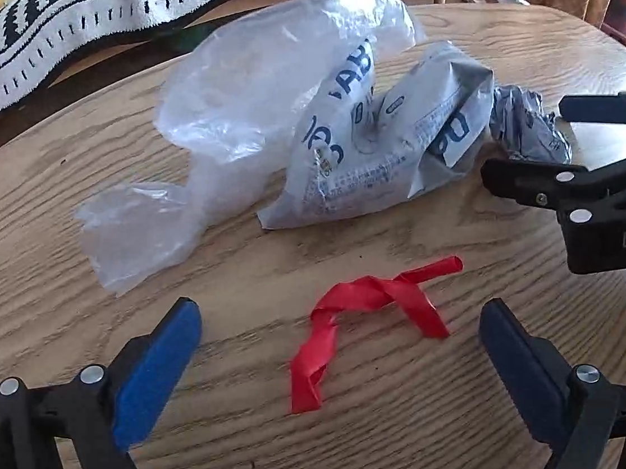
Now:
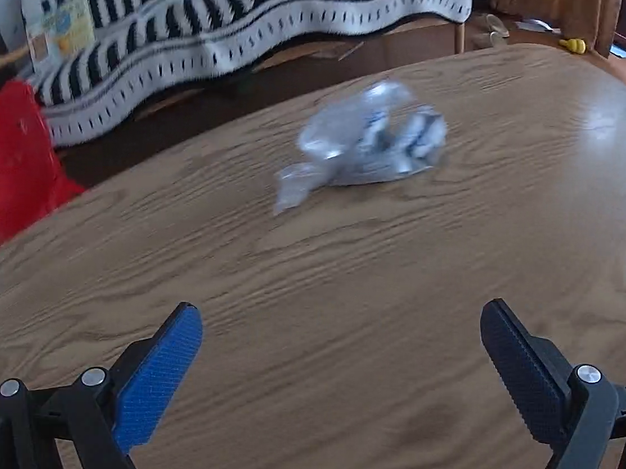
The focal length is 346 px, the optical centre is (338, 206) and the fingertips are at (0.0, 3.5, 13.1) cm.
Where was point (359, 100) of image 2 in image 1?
[326, 21]
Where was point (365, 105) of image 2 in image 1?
[337, 33]
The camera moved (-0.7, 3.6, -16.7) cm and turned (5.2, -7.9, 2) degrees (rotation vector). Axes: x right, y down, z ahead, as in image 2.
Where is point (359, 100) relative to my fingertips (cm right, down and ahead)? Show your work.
Match in image 1: (326, 21)
Lens distortion: too large to triangulate
Depth ≈ 27.5 cm
Right of the camera ≈ 1.7 cm
Down from the camera ≈ -8.8 cm
Offset = (right, down, depth) − fingertips = (1.7, -8.8, 27.5) − (0.0, 3.5, 13.1) = (1.7, -12.3, 14.4) cm
Is that point where the fingertips would close? no
